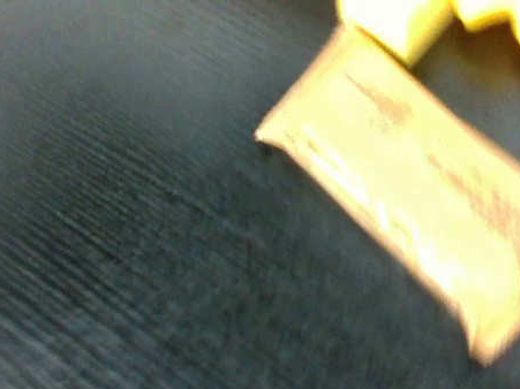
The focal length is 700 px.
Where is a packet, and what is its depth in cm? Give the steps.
Pixel: (490, 238)
Edge pixels: (380, 241), (471, 128)
Apparent size = √((471 - 380)² + (241 - 128)²) = 145 px
Physical size ≈ 5.9 cm
Distance from the camera = focal length · physical size / apparent size = 700 · 5.9 / 145 = 28.5 cm
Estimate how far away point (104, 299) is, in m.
0.315
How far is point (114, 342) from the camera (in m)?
0.309
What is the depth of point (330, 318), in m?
0.290
